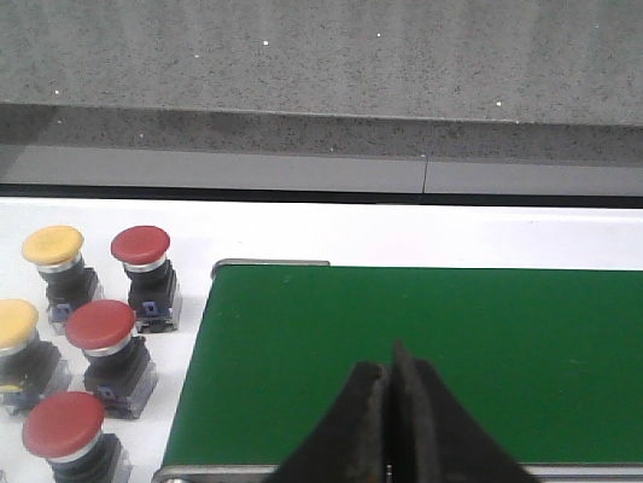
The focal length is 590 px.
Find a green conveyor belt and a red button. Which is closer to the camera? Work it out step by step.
Green conveyor belt: pixel (580, 367), depth ≈ 35.4 cm
Red button: pixel (65, 422), depth ≈ 30.5 cm
Compare the depths: 30.5 < 35.4
Closer: red button
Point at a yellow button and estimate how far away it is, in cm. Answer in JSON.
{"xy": [54, 244], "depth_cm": 40.7}
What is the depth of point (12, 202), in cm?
55.7
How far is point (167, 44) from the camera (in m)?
0.61
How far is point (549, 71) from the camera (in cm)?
61.1
